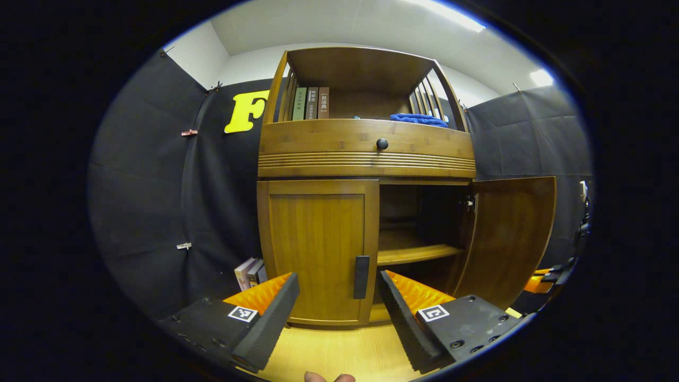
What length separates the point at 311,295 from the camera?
1.266 feet

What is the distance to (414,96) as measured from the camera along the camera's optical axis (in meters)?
0.717

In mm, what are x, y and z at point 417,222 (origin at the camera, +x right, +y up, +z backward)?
(374, -152, -733)

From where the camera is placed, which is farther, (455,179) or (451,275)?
(451,275)

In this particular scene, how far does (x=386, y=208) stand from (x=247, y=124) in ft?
2.895

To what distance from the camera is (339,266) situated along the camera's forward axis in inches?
14.98

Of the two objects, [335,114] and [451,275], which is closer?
[451,275]

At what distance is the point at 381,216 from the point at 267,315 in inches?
28.06

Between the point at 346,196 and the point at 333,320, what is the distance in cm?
45.0

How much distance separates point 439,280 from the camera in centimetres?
45.8

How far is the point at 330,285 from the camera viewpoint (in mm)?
383

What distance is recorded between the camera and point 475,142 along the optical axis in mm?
876

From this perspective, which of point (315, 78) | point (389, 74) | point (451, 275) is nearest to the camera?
point (451, 275)

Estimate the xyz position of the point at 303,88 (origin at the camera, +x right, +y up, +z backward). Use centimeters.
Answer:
(-14.8, 51.1, -58.3)

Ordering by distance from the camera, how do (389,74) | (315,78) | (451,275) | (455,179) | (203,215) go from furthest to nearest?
(203,215) > (315,78) > (389,74) > (451,275) > (455,179)

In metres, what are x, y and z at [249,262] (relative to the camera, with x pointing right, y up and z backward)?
(-0.378, -0.329, -0.593)

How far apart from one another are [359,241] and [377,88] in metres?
0.809

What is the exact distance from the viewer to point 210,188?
2.449ft

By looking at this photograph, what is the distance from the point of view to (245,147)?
77.4 centimetres

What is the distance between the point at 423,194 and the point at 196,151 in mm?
1244

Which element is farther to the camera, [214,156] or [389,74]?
[214,156]

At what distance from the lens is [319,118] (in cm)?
58.9

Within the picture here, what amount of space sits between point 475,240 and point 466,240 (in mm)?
44
